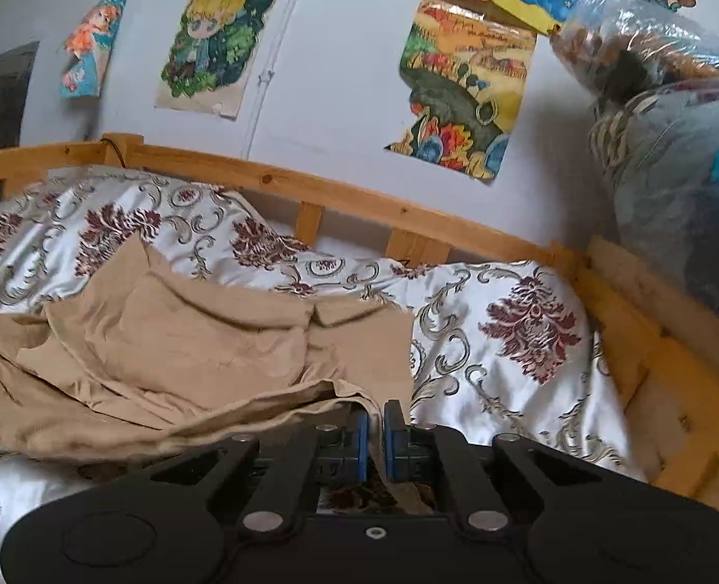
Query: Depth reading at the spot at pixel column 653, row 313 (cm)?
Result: about 41 centimetres
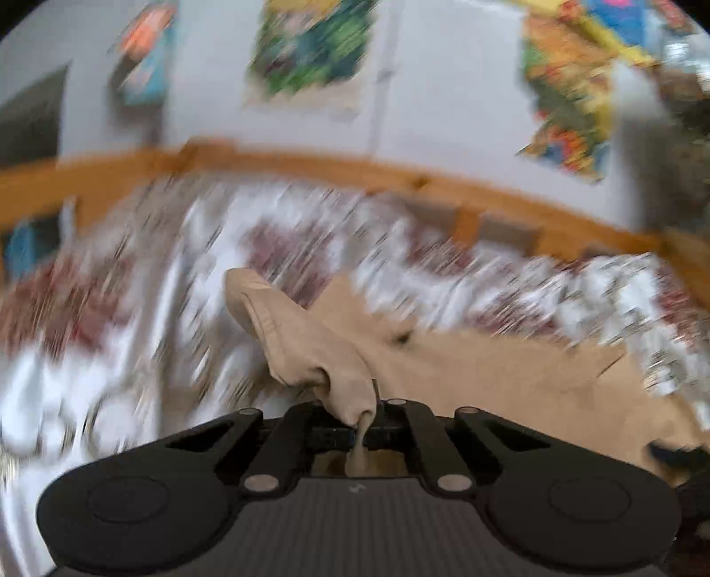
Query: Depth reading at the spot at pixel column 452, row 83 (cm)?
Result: about 54 centimetres
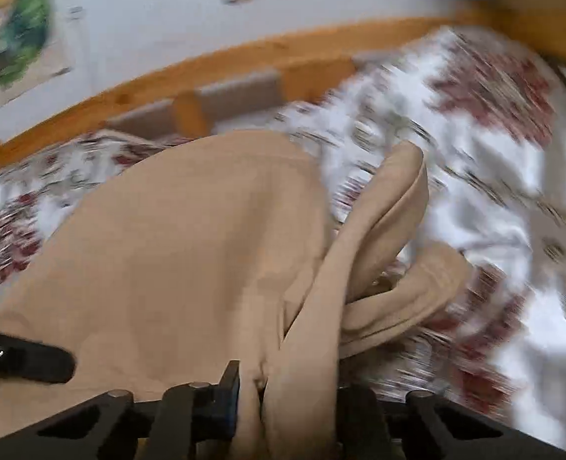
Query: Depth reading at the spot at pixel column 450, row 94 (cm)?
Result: about 33 centimetres
